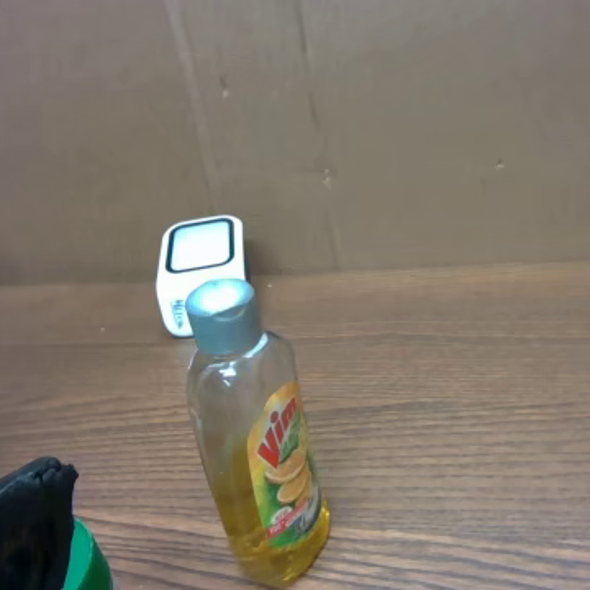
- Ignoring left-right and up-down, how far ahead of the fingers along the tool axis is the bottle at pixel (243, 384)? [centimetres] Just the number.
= 12.9
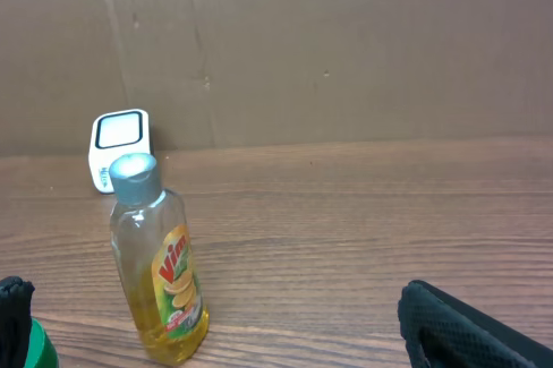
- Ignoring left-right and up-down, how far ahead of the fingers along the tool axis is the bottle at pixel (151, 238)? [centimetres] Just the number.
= 12.6
